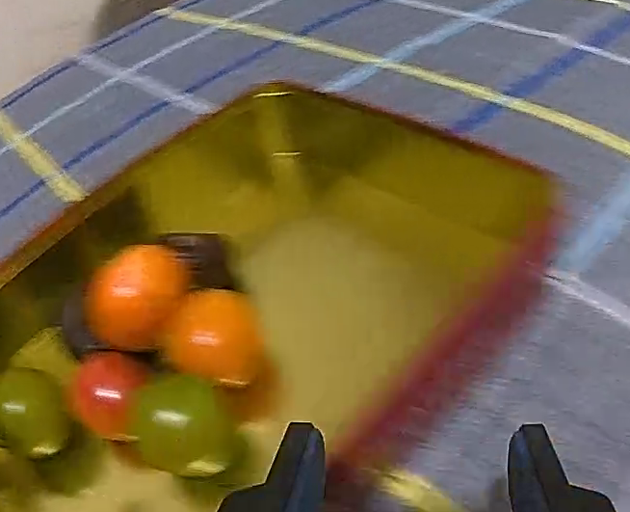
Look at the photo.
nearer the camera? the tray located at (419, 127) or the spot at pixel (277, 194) the tray located at (419, 127)
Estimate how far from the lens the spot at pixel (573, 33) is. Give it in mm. roughly 404 mm
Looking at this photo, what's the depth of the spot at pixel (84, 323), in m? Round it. roughly 0.23 m
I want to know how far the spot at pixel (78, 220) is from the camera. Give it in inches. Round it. roughly 10 in
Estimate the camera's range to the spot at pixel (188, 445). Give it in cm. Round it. roughly 18 cm
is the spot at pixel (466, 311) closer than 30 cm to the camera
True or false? true
